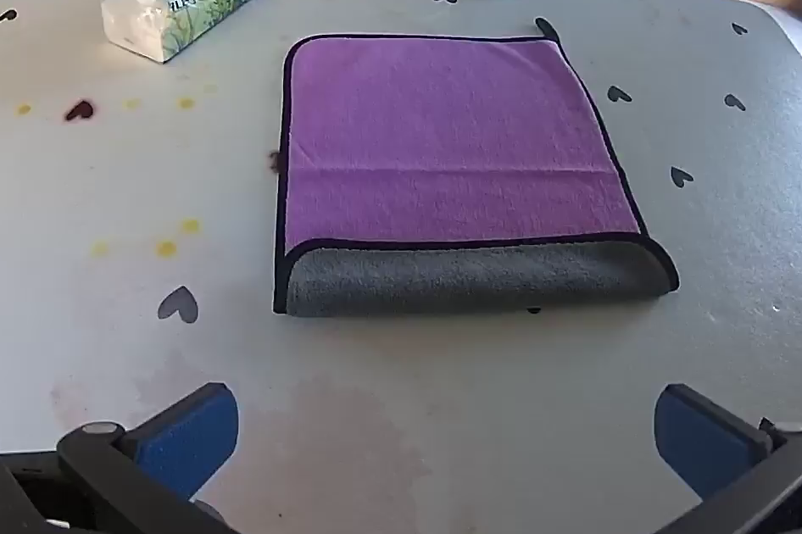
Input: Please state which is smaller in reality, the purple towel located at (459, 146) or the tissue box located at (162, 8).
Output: the tissue box
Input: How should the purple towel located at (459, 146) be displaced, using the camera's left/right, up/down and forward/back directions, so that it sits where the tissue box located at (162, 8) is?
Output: 260 millimeters to the left, 126 millimeters up and 33 millimeters back
